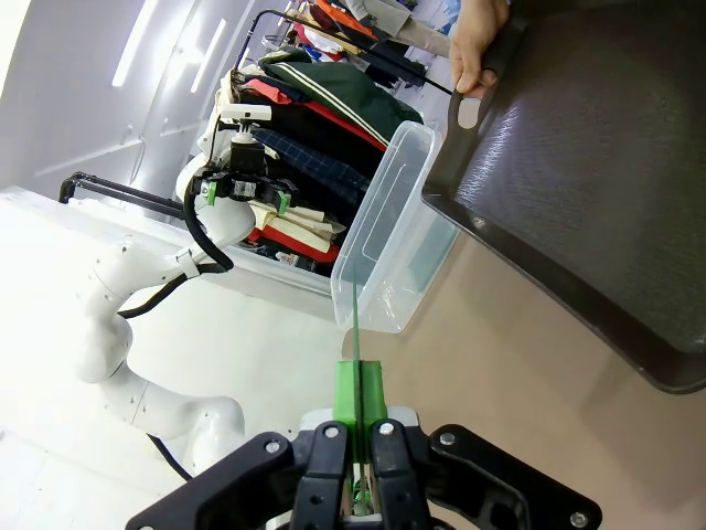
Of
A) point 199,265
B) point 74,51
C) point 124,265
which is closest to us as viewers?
point 124,265

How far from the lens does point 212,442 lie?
2.403 feet

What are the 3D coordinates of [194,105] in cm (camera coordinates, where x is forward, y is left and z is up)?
(491.1, 222.1, 233.7)

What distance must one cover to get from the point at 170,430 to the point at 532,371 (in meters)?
0.712

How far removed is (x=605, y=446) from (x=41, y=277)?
86.94 inches

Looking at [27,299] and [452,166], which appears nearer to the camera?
[452,166]

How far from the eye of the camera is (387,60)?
2973 mm

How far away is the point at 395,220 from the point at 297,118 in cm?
106.2

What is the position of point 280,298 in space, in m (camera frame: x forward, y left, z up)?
(1.890, 0.352, -0.123)

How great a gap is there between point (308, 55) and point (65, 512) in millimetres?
3389

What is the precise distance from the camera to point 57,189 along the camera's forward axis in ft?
7.241

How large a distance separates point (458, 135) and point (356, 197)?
4.365 ft

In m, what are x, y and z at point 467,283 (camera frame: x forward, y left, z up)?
(0.509, -0.149, -0.013)

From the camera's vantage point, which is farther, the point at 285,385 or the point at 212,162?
the point at 285,385

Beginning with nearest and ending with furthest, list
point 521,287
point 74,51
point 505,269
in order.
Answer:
point 521,287 < point 505,269 < point 74,51

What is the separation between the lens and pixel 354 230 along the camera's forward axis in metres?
0.707

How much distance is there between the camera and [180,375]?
1883 mm

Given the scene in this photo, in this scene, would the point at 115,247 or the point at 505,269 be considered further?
the point at 115,247

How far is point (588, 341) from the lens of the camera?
295mm

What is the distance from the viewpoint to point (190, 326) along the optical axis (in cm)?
179.5

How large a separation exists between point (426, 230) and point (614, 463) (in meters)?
0.382

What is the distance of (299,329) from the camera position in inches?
74.05

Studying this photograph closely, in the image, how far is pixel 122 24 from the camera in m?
2.124
